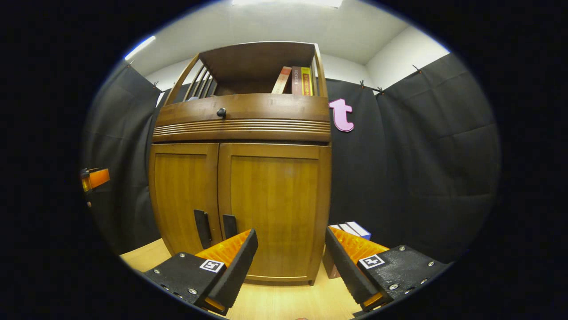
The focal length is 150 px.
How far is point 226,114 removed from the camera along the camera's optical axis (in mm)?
350

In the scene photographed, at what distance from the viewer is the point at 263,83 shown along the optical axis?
78.6 centimetres

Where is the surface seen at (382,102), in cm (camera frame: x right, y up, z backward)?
(89.8, 63.4, -97.5)

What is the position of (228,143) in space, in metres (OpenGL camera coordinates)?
(-0.146, 0.058, -0.340)

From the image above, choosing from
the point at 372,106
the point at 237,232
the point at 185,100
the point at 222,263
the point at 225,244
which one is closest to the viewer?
the point at 222,263

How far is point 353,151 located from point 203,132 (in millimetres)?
942

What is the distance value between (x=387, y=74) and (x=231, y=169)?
2.346 m

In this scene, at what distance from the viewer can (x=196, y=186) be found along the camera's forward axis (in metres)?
0.331

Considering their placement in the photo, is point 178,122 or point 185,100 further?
point 185,100

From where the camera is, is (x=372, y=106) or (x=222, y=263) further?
(x=372, y=106)

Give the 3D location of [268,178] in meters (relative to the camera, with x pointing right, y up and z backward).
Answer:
(-0.041, -0.041, -0.339)

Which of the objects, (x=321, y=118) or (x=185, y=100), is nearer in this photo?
(x=321, y=118)

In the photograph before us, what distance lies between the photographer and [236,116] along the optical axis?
0.350 meters

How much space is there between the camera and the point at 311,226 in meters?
0.336

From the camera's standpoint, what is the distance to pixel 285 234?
0.335 m

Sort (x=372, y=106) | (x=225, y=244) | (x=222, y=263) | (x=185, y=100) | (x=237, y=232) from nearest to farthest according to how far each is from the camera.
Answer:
(x=222, y=263) → (x=225, y=244) → (x=237, y=232) → (x=185, y=100) → (x=372, y=106)

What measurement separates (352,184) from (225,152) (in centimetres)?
87.9

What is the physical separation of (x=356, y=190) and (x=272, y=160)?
82.4 centimetres

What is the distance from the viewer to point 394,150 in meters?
0.853

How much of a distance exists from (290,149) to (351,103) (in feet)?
3.276

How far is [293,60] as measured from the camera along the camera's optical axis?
0.590m

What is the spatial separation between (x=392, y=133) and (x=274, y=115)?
1.041 metres

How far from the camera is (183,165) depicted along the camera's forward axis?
33.1cm
